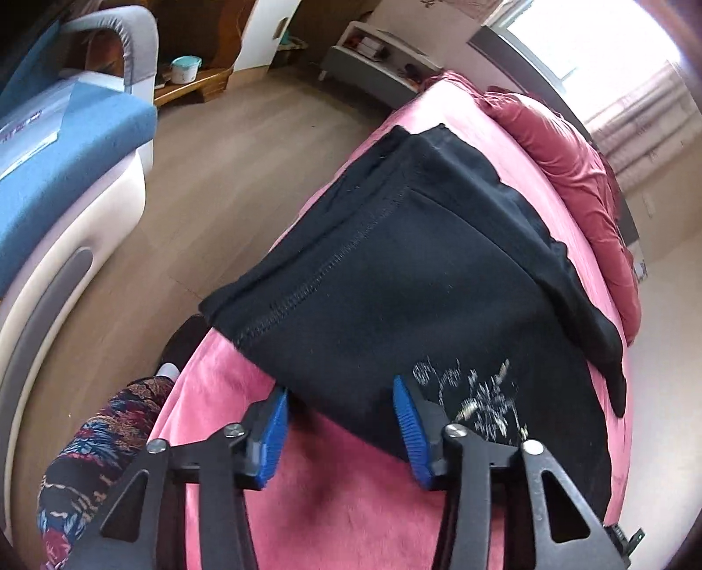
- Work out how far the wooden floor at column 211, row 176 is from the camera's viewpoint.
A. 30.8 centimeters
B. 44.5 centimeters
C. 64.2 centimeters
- C
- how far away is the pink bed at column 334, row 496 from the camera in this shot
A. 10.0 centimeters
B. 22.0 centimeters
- A
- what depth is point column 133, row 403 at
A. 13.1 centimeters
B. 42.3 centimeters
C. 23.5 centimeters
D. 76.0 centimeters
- C
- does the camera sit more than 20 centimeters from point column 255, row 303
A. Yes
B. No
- B
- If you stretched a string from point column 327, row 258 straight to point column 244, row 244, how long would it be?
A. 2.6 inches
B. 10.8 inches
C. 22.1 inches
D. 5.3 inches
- C
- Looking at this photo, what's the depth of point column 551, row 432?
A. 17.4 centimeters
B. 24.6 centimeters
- A
